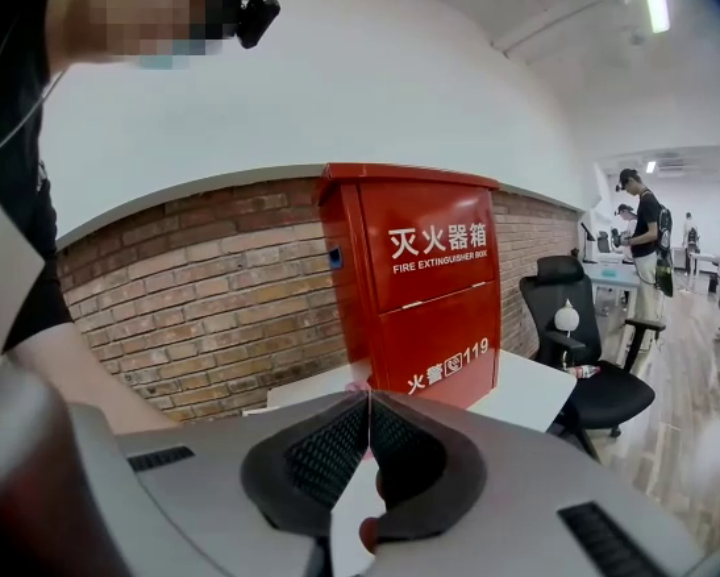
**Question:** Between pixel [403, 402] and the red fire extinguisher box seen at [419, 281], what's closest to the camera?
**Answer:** pixel [403, 402]

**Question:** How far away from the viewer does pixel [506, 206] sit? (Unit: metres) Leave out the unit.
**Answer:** 1.032

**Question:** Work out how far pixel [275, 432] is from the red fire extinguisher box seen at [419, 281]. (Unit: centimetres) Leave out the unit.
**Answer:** 27.7

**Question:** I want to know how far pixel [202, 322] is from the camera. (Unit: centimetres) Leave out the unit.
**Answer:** 54.9

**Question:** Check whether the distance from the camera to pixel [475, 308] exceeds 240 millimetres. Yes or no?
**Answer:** Yes.

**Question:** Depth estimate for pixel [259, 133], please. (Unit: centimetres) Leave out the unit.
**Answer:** 42.9

